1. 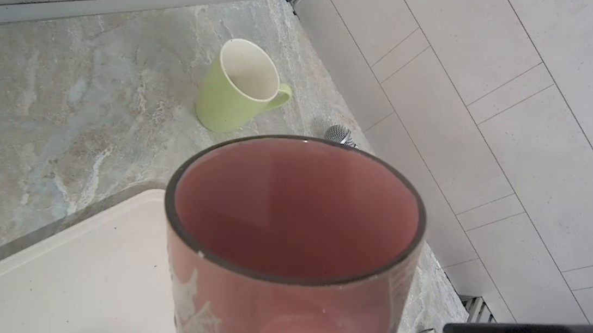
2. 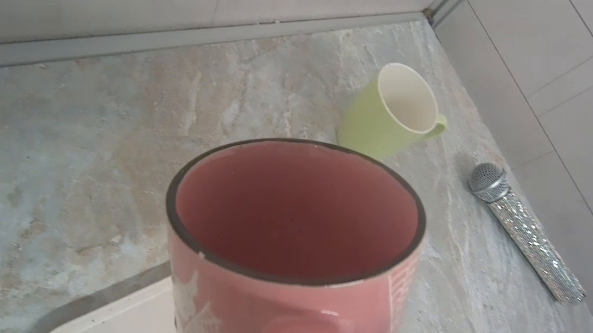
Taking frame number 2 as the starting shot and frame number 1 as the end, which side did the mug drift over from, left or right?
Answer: right
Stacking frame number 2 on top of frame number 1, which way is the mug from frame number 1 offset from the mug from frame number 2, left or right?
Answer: left
